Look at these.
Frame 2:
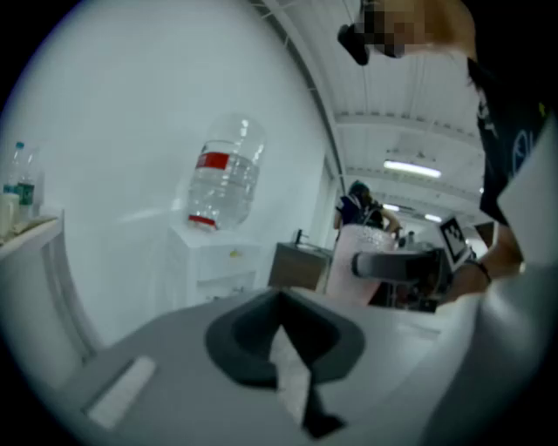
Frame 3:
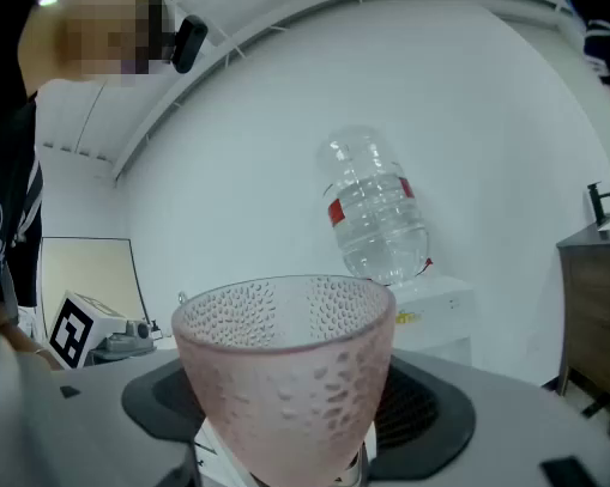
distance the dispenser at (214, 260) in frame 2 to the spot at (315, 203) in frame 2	1973 mm
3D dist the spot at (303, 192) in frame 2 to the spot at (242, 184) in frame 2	1317 mm
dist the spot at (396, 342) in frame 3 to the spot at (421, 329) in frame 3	58 mm
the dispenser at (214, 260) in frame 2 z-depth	365 mm
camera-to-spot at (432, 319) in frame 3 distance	307 mm
